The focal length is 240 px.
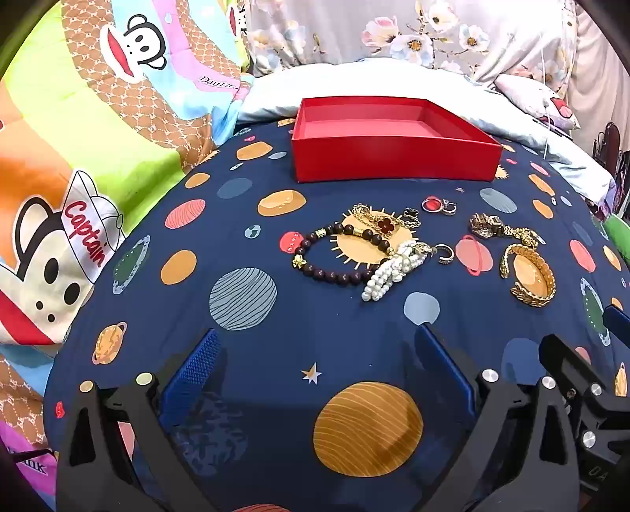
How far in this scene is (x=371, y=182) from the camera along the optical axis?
0.775ft

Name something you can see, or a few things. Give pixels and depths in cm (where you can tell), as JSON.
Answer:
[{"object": "white pearl bracelet", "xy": [388, 273]}, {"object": "gold bangle", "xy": [529, 275]}, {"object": "red clover", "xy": [384, 225], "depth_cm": 18.3}, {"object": "cartoon monkey quilt", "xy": [78, 157]}, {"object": "empty red box", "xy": [393, 157], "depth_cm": 21.8}, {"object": "dark bead bracelet", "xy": [334, 252]}]

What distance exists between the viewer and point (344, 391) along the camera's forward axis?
0.358 feet

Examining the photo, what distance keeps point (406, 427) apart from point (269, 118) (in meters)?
0.511

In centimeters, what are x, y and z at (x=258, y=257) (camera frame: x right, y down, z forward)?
(-4.2, 0.1, 17.7)

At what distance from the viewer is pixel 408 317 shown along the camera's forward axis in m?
0.134

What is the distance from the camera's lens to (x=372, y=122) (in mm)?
378

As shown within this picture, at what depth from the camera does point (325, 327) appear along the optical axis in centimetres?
13.6

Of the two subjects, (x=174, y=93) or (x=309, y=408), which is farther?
(x=174, y=93)

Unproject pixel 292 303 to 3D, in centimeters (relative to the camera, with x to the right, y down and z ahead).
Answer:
(-1.4, 2.9, 14.9)

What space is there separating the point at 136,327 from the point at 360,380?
0.158 meters

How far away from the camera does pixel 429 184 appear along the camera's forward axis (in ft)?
0.744

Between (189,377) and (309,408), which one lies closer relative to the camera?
(189,377)

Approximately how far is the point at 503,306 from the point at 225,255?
0.211 metres

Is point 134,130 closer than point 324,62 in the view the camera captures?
Yes

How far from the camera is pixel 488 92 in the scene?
2.396 feet

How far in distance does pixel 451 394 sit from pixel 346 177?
0.706ft

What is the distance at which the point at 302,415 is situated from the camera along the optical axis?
0.102 metres
